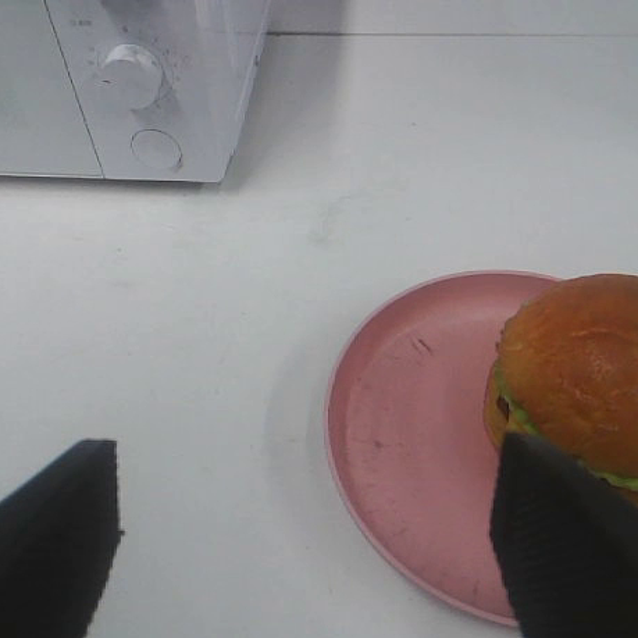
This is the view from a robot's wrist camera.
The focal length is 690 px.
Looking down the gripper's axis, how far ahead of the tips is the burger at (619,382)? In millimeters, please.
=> 164 mm
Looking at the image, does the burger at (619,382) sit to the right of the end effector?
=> Yes
